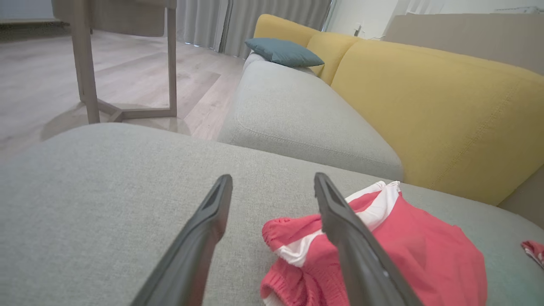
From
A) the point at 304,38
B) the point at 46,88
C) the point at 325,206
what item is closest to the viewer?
the point at 325,206

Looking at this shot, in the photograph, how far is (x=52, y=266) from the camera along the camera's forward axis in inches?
5.87

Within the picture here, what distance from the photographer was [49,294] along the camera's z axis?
0.442 feet

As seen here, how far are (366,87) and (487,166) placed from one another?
62.9 cm

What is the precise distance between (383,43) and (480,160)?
0.83 metres

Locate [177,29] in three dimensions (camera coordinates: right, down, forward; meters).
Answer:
(-1.431, -2.019, 3.089)

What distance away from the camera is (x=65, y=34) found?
1915mm

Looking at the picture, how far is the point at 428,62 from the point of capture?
2.325ft

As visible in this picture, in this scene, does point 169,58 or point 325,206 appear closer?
point 325,206

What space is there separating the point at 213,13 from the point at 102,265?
12.193 feet

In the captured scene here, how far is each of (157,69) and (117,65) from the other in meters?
0.29

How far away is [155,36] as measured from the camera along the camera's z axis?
0.80 m

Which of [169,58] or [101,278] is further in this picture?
[169,58]

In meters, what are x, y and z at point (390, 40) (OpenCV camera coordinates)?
(0.838, -0.866, 1.437)

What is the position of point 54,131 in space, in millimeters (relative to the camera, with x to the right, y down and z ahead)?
(-880, -122, 799)

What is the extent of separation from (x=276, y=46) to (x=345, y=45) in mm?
490

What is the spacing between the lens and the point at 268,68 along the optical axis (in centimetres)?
114.7

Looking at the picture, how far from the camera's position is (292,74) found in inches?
47.57

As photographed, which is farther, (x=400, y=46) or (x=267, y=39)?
(x=267, y=39)

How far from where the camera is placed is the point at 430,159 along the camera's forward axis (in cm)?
60.2

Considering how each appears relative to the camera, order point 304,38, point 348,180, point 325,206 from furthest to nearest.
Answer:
1. point 304,38
2. point 348,180
3. point 325,206

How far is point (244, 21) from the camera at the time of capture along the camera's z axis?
10.126 ft

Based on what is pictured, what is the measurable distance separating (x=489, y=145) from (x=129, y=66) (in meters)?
2.15
